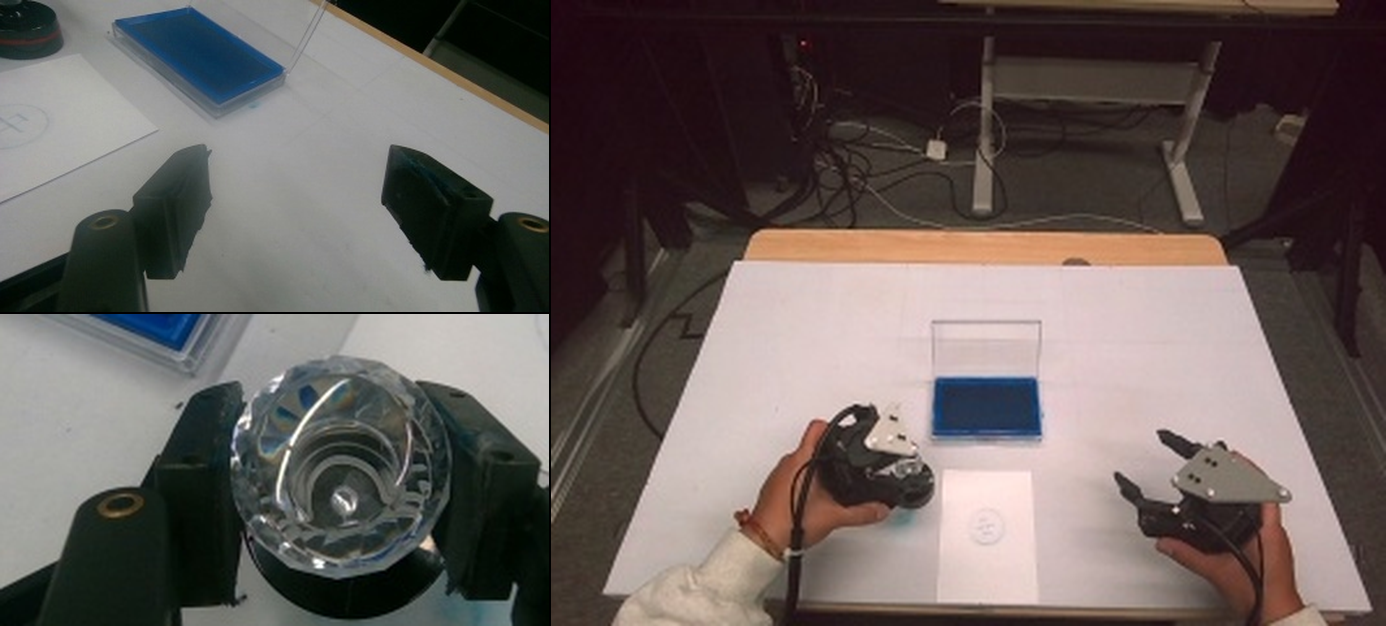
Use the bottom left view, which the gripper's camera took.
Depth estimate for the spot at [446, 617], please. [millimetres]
about 131 millimetres
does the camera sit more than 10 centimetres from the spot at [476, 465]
no
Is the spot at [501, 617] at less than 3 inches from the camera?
no
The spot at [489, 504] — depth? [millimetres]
about 81 millimetres
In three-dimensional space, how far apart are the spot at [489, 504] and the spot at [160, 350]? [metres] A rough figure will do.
about 0.10 metres
